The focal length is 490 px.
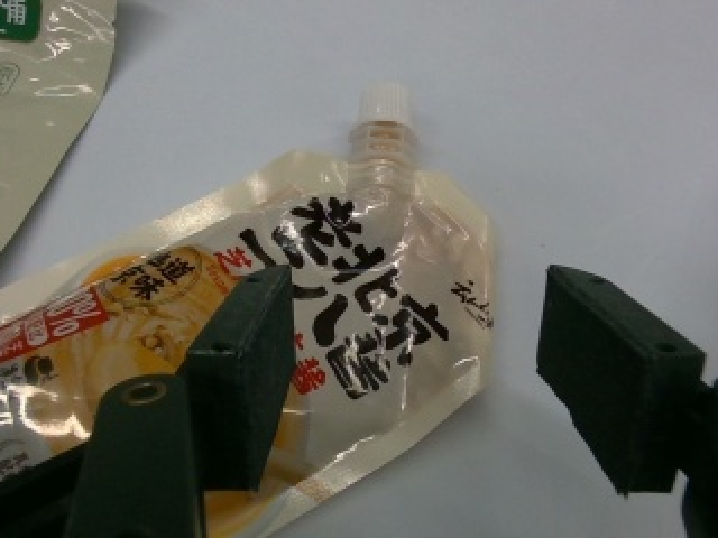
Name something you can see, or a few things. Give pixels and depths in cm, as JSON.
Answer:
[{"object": "pouch", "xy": [348, 303], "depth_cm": 13.7}]

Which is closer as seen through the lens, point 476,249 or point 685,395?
point 685,395

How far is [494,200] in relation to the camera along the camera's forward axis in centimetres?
16.1

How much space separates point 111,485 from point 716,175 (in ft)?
0.671

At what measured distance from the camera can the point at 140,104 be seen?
175 mm

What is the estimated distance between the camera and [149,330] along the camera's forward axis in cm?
12.3

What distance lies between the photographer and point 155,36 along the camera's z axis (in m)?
0.193

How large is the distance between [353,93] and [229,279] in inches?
3.58

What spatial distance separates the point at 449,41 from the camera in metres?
0.200

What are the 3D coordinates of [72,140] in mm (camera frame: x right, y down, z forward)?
(-95, -43, 164)

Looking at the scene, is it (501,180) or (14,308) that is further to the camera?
(501,180)

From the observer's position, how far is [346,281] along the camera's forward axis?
0.141m

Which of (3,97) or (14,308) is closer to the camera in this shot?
(14,308)

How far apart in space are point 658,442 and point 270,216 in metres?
0.115

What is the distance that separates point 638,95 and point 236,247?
16.7cm

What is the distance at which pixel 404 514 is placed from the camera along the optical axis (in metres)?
0.115

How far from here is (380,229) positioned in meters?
0.148

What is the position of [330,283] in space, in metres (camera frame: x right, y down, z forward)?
(-0.008, 0.004, 0.140)
